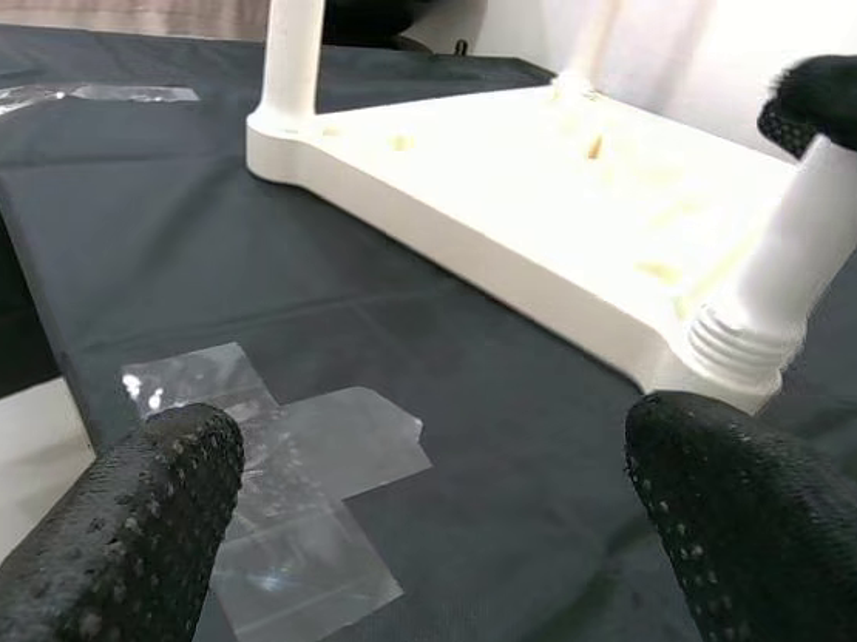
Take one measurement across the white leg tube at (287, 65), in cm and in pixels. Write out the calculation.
True span ≈ 3.3 cm
Opposite edges: (266, 63), (317, 68)
Span in the image = √((317 - 266)² + (68 - 63)²) = 51 px
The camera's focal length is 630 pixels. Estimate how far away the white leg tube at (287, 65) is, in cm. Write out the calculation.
Depth = focal length × true span / span in the image = 630 × 3.3 / 51 = 40.8 cm
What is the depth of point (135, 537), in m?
0.066
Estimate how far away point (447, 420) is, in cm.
27.0
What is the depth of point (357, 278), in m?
0.353
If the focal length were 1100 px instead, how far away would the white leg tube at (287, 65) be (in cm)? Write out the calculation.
Depth = focal length × true span / span in the image = 1100 × 3.3 / 51 = 71.2 cm
